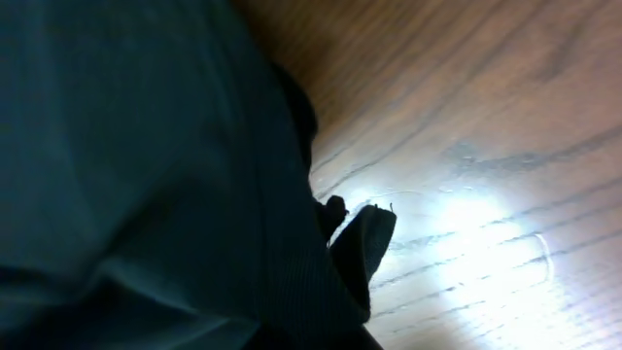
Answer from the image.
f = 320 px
<question>What depth does the camera see the cloth at [127, 146] at?</question>
<answer>~0.198 metres</answer>
<question>What depth does the camera see pixel [171, 134] at?</question>
<answer>~0.188 metres</answer>
<question>What depth does the camera see pixel [94, 117] at?</question>
<answer>~0.197 metres</answer>
<question>What depth does the camera see pixel [604, 31] at?</question>
<answer>~0.127 metres</answer>
